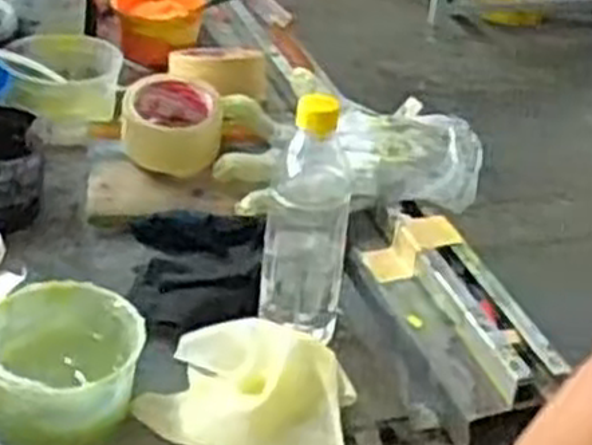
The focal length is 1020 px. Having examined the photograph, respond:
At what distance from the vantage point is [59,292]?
0.784 metres

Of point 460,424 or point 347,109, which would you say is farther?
point 347,109

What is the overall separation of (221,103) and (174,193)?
0.102 m

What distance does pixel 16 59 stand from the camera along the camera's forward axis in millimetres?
1145

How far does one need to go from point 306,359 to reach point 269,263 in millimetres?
97

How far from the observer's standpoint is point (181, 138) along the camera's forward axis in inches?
39.68

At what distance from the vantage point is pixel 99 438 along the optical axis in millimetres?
747

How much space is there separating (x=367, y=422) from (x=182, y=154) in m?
0.353

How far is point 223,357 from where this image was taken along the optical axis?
80.5 cm

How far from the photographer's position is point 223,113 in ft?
3.368

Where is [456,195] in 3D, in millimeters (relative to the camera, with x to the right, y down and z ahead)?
(158, -27, 1006)

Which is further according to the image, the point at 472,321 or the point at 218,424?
the point at 472,321

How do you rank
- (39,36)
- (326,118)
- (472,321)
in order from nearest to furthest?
1. (326,118)
2. (472,321)
3. (39,36)

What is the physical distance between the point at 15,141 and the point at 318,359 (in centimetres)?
43.8

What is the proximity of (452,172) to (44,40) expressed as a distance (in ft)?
1.729

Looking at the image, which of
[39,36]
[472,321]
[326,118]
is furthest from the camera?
[39,36]

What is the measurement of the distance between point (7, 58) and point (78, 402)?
54.8cm

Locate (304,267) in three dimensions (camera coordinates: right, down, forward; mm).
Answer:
(7, 36, 849)

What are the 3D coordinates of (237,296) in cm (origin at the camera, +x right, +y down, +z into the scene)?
(-4.9, 6.3, 88.5)

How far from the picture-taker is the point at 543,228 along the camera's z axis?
8.592ft

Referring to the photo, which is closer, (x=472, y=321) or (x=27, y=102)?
(x=472, y=321)

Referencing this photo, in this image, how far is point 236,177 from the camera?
1.005m

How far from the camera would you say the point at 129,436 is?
75.8 cm
